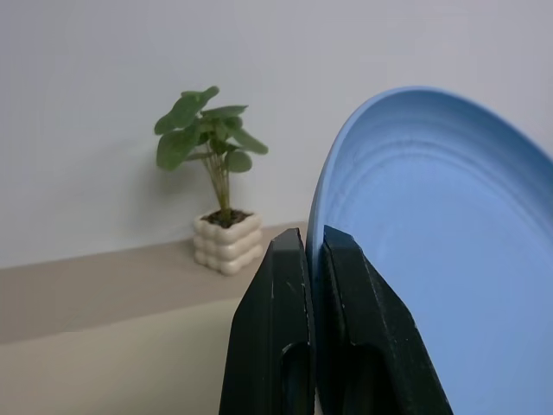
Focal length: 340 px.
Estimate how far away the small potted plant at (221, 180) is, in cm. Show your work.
Actual span ≈ 27.4 cm
Opposite edges: (186, 92), (253, 259)
Apparent span = √((253 − 186)² + (259 − 92)²) = 180 px
Depth = focal length × actual span / apparent span = 340 × 27.4 / 180 = 51.8 cm
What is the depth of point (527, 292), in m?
0.16
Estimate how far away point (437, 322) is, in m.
0.13
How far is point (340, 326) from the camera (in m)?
0.06
